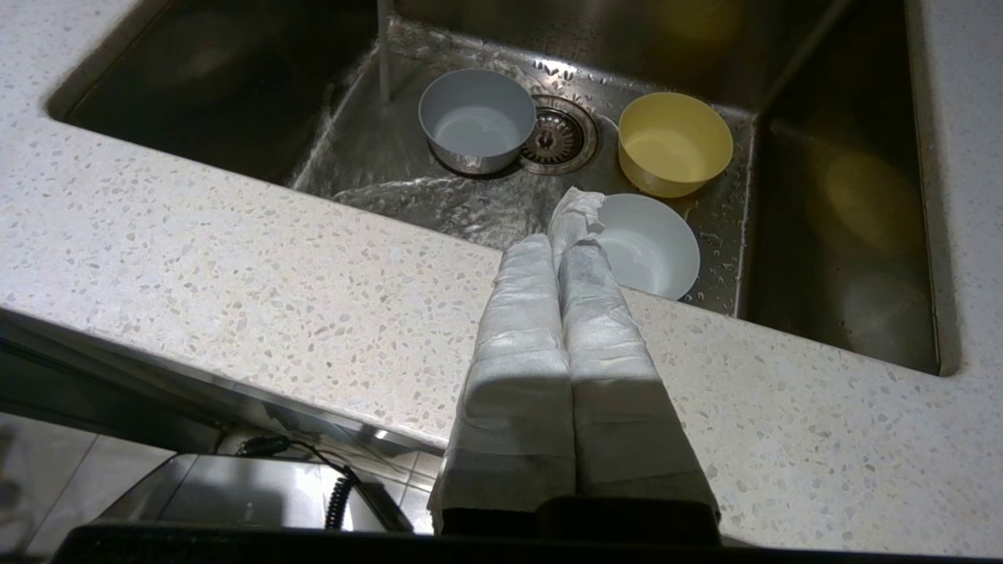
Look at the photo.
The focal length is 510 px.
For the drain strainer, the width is 7.3 cm.
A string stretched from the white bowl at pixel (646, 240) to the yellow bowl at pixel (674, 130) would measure 14.5 cm.
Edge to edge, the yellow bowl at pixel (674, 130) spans 11.4 cm.
